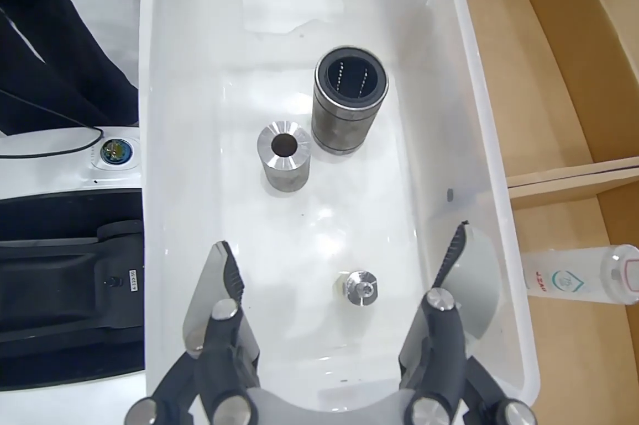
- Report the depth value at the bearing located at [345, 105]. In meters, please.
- Its depth is about 0.176 m.
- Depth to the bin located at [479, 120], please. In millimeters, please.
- Approximately 160 mm.
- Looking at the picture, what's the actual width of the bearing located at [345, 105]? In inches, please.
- I'd estimate 1.9 in.
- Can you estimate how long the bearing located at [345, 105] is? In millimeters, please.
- Best guess, 81 mm.
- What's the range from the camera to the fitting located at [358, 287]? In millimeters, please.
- Estimated at 195 mm.
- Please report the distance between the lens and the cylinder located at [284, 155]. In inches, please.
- 7.8 in or so.
